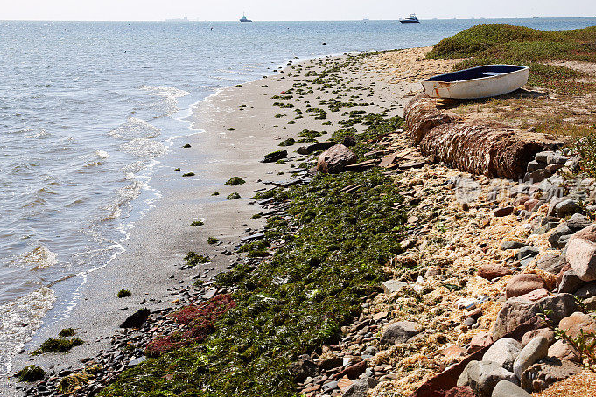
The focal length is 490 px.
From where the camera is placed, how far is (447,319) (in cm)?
729

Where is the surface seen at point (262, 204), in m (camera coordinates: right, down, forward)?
(-1.18, 0.18, 16.12)

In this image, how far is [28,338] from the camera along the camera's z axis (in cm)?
1038

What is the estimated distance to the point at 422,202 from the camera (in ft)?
40.5

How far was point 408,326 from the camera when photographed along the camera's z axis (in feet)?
24.1

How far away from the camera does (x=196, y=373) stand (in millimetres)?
8346

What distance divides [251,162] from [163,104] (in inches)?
774

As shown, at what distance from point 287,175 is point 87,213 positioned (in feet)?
23.5

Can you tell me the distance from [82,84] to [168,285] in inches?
1765

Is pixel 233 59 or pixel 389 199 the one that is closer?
pixel 389 199

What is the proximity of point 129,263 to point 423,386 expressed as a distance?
9.76 m

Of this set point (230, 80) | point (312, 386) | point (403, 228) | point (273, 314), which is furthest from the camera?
point (230, 80)

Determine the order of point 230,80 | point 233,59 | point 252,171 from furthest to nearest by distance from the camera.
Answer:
point 233,59 → point 230,80 → point 252,171

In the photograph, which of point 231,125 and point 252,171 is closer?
point 252,171

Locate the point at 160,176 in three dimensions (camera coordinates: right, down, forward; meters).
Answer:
(-5.64, -0.92, 20.06)

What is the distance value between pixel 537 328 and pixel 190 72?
5803 cm

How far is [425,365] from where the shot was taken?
6488 millimetres

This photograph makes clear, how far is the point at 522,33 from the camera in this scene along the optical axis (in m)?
40.0

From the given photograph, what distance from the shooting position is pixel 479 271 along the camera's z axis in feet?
26.7

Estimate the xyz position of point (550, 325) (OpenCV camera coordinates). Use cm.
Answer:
(291, 146, 564)

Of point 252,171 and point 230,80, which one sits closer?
point 252,171

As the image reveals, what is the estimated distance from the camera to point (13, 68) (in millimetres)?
66679

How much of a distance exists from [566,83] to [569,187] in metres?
15.5
